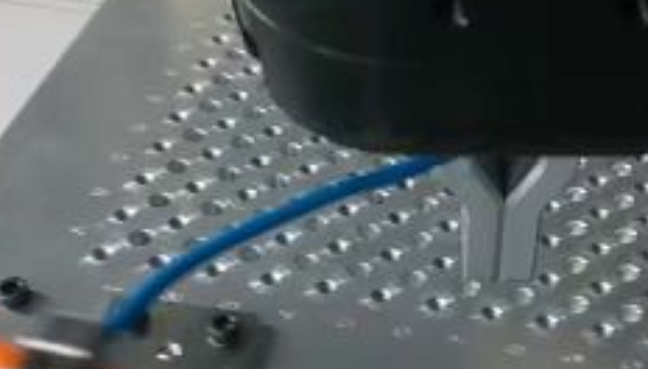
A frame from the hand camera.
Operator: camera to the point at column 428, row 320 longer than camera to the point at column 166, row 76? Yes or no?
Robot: no
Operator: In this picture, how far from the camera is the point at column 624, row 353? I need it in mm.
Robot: 284 mm
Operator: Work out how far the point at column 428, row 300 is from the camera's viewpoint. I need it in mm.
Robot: 302 mm
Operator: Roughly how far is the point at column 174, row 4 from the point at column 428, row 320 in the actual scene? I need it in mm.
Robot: 228 mm
